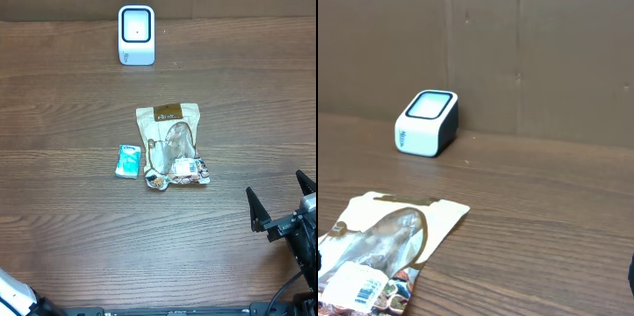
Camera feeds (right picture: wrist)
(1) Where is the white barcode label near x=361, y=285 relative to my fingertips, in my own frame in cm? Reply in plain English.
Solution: Getting the fingertips onto the white barcode label near x=361, y=285 requires moving 10.5 centimeters left, 15.6 centimeters down and 12.8 centimeters forward.
